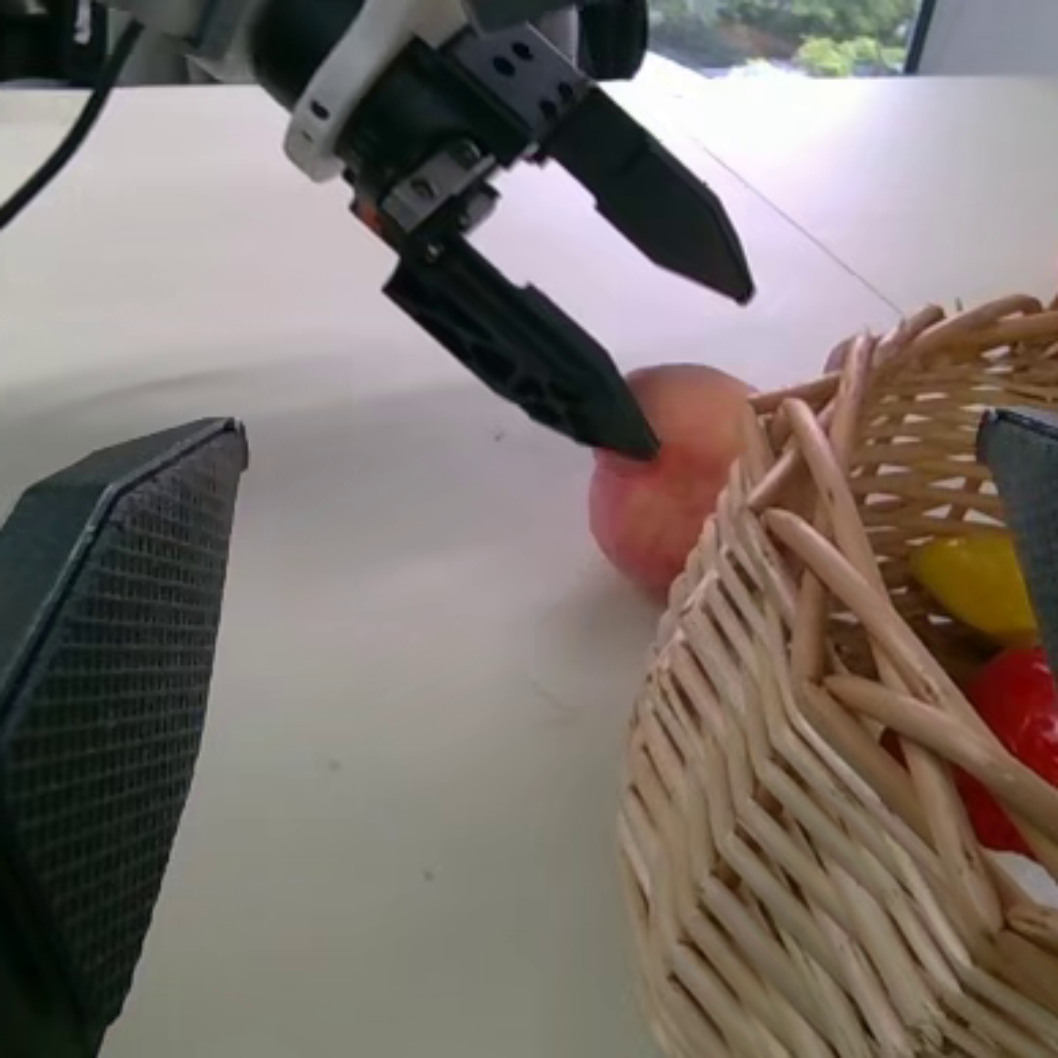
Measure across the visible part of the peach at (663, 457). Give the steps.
Actual size: about 5.8 cm
Opposite edges: (614, 566), (706, 365)
Size in pixels = sqrt((706 - 614)^2 + (566 - 365)^2) = 221 px
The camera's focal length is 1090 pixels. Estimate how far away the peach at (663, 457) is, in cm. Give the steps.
Depth = focal length * actual size / size in pixels = 1090 * 5.8 / 221 = 28.6 cm
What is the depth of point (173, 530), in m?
0.083
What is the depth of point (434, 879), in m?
0.222
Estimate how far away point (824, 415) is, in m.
0.193
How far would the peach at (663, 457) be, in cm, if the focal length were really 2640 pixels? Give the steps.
Depth = focal length * actual size / size in pixels = 2640 * 5.8 / 221 = 69.3 cm
